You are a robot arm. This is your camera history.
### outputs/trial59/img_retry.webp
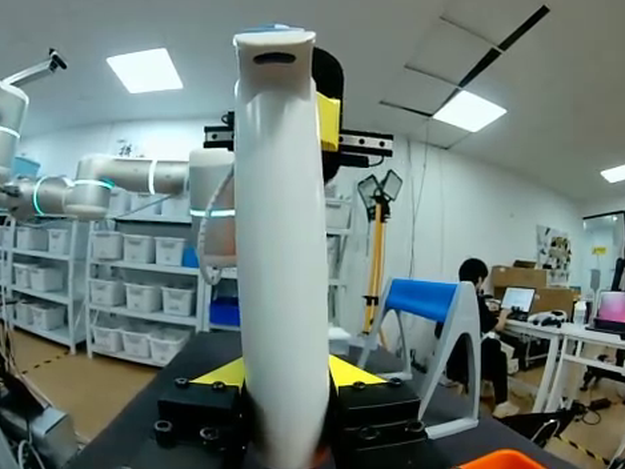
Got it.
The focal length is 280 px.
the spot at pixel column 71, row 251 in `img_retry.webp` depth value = 1.9m
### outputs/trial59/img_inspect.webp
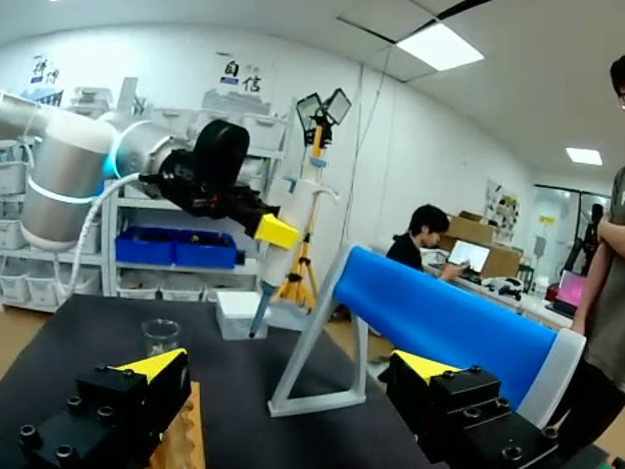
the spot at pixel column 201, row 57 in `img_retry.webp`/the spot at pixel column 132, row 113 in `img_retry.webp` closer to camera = the spot at pixel column 201, row 57 in `img_retry.webp`
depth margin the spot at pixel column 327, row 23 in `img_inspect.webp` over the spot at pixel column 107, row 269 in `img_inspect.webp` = 0.4m
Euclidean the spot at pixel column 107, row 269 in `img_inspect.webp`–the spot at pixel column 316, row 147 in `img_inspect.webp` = 1.7m
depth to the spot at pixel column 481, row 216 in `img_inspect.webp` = 3.6m
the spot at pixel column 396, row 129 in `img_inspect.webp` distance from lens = 2.9m
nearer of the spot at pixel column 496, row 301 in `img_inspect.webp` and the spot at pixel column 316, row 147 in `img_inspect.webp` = the spot at pixel column 496, row 301 in `img_inspect.webp`
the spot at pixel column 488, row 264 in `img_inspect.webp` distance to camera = 2.6m
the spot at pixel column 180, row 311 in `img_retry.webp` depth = 2.1m
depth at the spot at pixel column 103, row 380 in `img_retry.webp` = 1.5m
